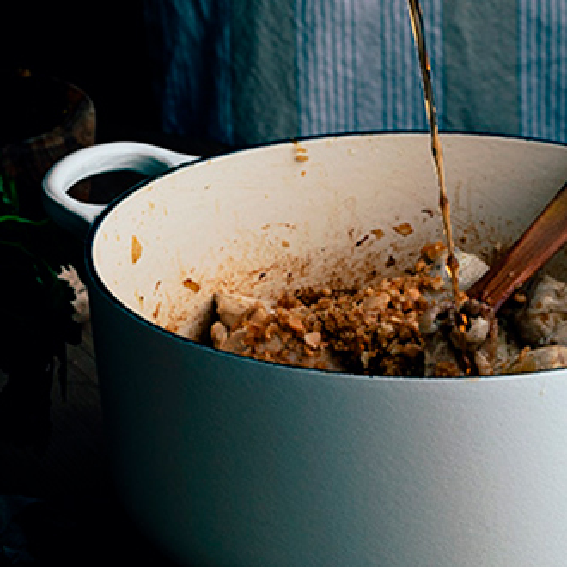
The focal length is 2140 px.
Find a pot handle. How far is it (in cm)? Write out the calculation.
Pixel: (93, 167)
Opposite edges: (45, 203), (196, 157)
Apparent size = sqrt((196 - 45)^2 + (203 - 157)^2) = 158 px
Actual size ≈ 6.4 cm
Distance = focal length * actual size / apparent size = 2140 * 6.4 / 158 = 86.7 cm
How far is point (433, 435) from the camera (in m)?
0.702
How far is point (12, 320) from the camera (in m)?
0.864
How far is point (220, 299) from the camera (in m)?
0.887
